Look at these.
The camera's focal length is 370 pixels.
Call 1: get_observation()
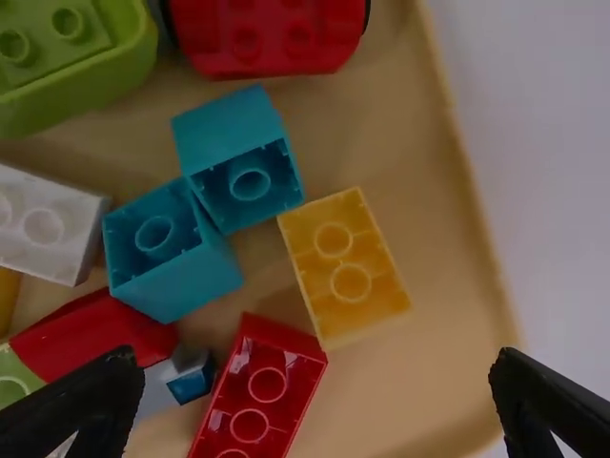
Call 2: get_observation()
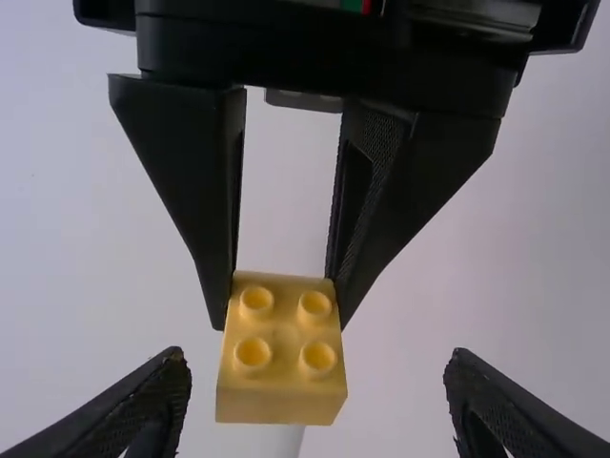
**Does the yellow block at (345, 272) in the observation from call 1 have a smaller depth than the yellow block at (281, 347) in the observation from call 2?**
no

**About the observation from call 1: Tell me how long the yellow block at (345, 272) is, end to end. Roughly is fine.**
5 cm

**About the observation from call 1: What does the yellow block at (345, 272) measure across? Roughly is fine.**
3 cm

